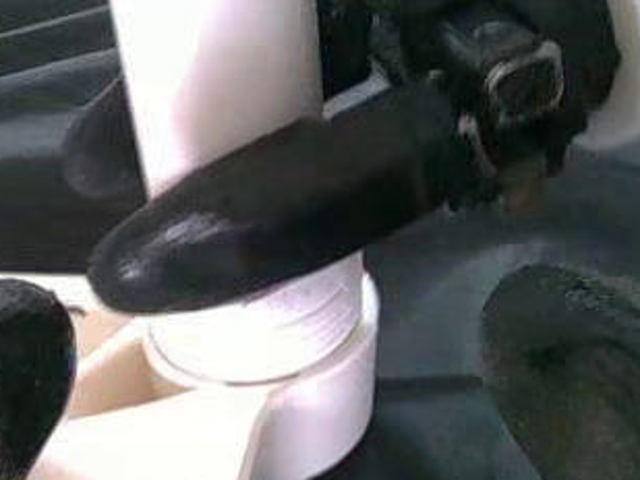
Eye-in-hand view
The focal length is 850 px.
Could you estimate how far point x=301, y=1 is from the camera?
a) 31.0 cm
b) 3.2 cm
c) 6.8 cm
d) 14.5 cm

d) 14.5 cm

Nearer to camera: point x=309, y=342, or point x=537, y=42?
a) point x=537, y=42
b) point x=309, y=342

a) point x=537, y=42

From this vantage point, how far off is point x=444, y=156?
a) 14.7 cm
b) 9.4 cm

a) 14.7 cm

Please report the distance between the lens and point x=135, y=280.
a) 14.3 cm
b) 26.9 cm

a) 14.3 cm

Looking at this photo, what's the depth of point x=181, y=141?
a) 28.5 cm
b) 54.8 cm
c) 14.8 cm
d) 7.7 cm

c) 14.8 cm

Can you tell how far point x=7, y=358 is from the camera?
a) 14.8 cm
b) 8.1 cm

b) 8.1 cm

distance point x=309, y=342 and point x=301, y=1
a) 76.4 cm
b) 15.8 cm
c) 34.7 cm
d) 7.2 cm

d) 7.2 cm

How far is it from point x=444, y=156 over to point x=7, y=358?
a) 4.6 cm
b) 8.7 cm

b) 8.7 cm

